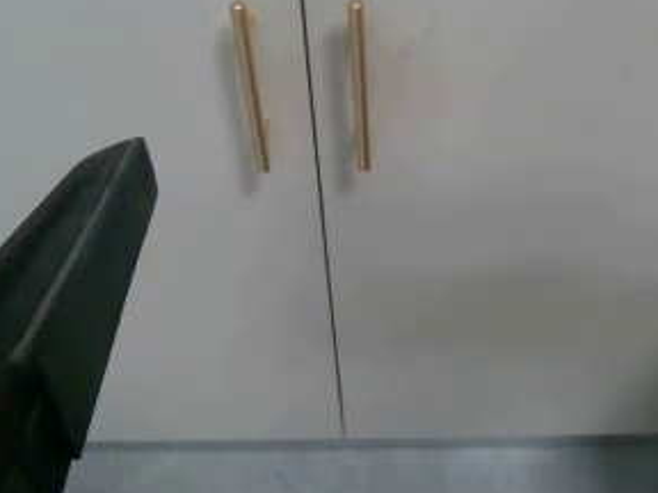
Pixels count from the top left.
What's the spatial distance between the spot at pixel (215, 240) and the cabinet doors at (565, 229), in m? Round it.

roughly 0.33 m

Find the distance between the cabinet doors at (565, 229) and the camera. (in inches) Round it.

roughly 27 in

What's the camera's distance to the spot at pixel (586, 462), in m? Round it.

roughly 1.04 m

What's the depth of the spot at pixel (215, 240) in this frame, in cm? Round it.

roughly 70 cm

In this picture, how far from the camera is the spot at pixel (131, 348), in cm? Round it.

roughly 81 cm

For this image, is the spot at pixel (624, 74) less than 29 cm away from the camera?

no

